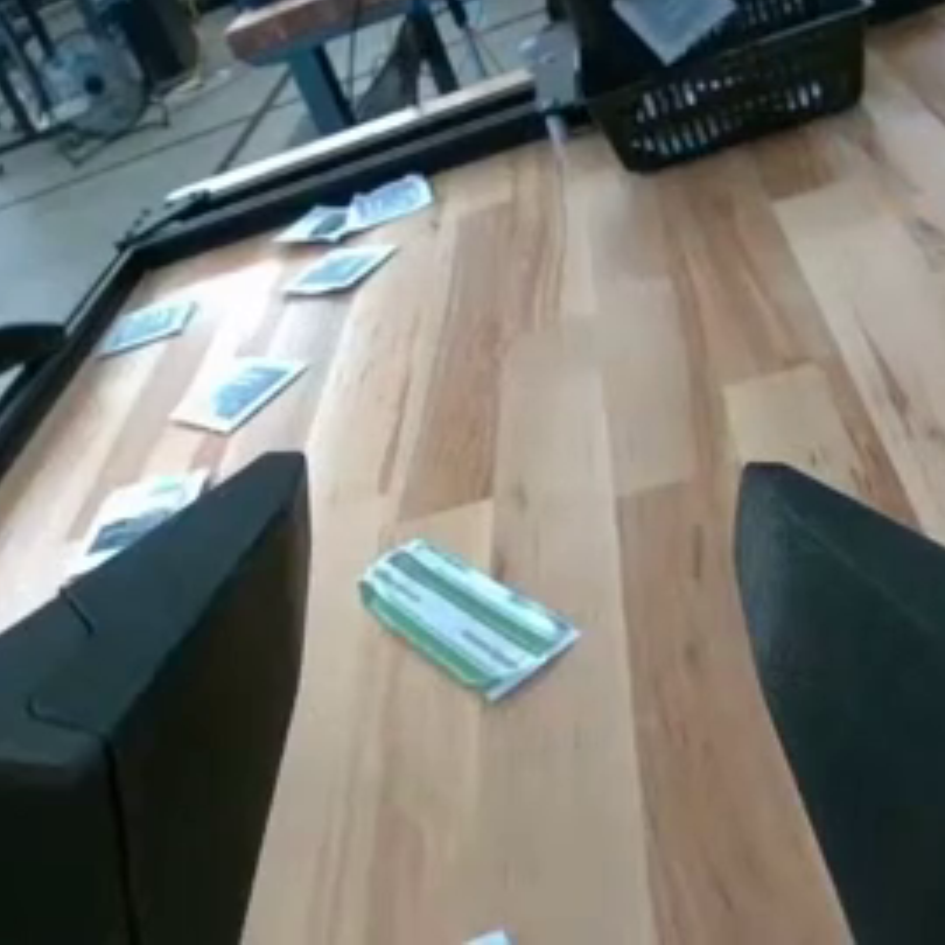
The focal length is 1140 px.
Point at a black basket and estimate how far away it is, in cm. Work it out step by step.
Position in the image: (771, 71)
Edge pixels: (592, 113), (861, 26)
Size in the image = sqrt((861 - 592)^2 + (113 - 26)^2) = 283 px
Real size ≈ 15.3 cm
Distance from the camera = focal length * real size / size in the image = 1140 * 15.3 / 283 = 61.6 cm
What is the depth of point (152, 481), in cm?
53.1
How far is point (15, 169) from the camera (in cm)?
470.5
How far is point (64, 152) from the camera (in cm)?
473.7
